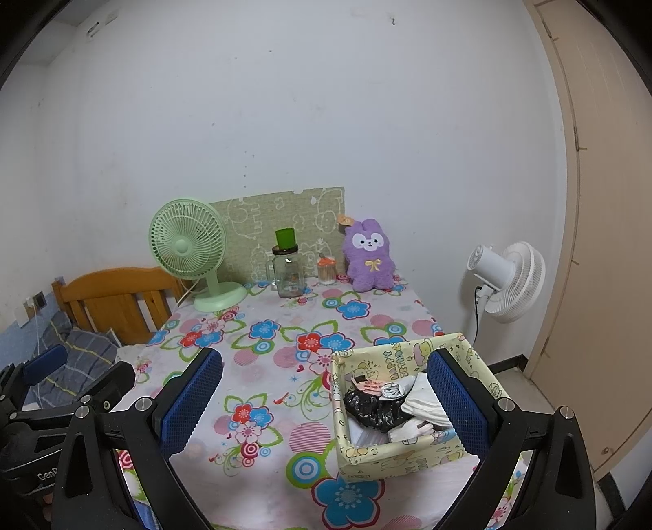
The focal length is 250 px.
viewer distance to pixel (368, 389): 295 mm
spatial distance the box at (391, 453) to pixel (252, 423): 229 mm
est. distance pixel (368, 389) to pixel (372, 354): 49 mm
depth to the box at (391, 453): 183 mm
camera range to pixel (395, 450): 183 mm
